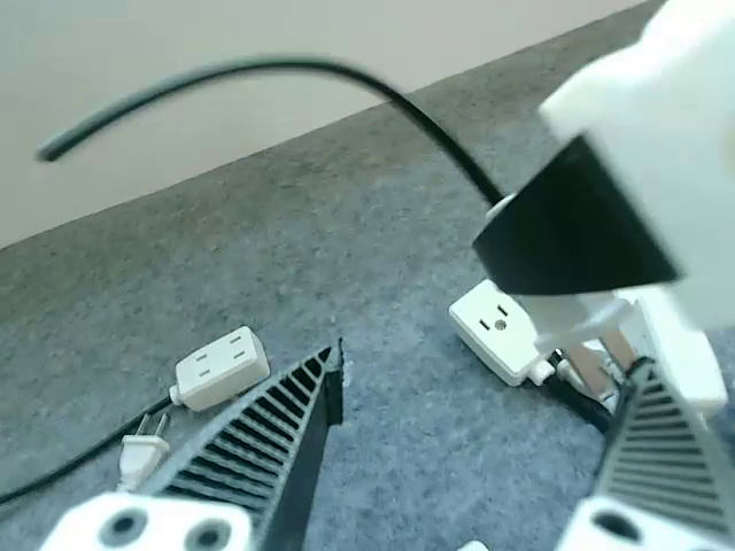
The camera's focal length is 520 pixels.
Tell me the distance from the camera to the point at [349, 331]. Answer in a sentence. I'd estimate 29.8 centimeters.
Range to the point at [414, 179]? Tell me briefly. Somewhere near 37.1 centimeters.
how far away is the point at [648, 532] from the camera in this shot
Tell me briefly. About 6.9 centimeters from the camera.
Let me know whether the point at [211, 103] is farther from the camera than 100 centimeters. no
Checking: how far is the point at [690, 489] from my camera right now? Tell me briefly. 7.7 centimeters, roughly.
